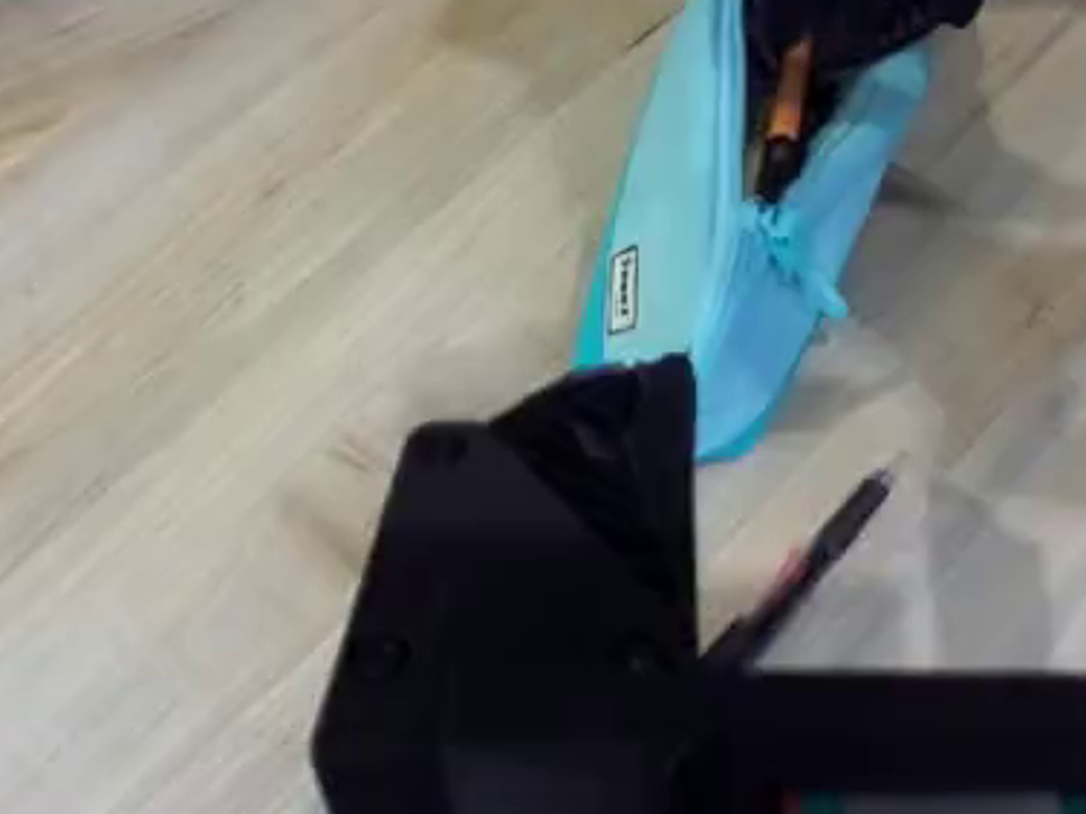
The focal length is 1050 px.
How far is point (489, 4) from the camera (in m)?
0.48
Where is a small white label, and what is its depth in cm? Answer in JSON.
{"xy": [622, 307], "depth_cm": 38.6}
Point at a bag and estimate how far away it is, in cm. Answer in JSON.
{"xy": [717, 269], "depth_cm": 34.1}
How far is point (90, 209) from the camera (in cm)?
43.5
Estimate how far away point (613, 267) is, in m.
0.40
